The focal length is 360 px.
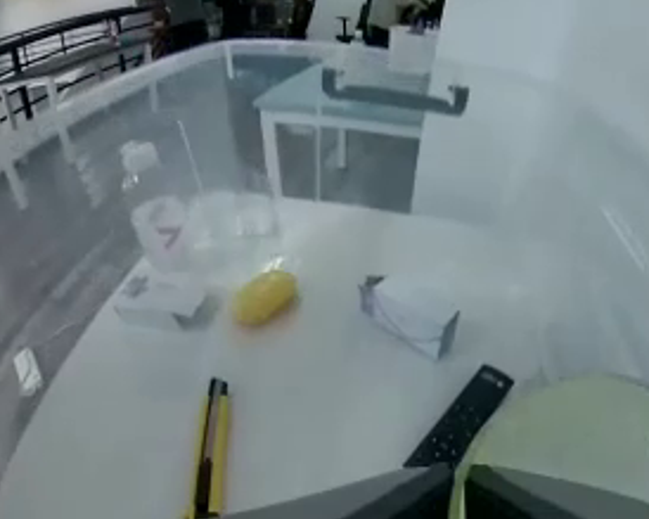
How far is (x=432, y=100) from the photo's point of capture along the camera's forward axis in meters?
0.390

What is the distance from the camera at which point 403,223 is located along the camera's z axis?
22.68 inches

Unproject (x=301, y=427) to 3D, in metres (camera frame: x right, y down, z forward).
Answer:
(-0.029, 0.165, 0.345)

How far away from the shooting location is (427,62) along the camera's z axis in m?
0.366

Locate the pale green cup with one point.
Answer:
(609, 444)

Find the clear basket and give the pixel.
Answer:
(624,226)

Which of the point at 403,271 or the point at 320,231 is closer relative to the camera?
the point at 403,271

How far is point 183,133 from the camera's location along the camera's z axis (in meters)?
0.405

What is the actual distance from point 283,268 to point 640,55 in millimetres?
501

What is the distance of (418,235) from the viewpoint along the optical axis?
0.550 metres

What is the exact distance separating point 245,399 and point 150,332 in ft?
0.551

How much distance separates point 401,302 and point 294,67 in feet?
0.947

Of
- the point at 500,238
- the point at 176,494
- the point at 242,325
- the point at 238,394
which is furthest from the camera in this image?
the point at 500,238

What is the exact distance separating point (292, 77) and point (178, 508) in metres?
0.450

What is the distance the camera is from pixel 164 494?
307mm

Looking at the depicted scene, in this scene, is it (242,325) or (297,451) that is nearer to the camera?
(297,451)

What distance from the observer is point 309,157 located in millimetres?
488

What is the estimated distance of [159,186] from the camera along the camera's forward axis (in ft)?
1.471

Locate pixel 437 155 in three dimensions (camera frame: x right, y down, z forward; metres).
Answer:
(0.140, -0.139, 0.446)
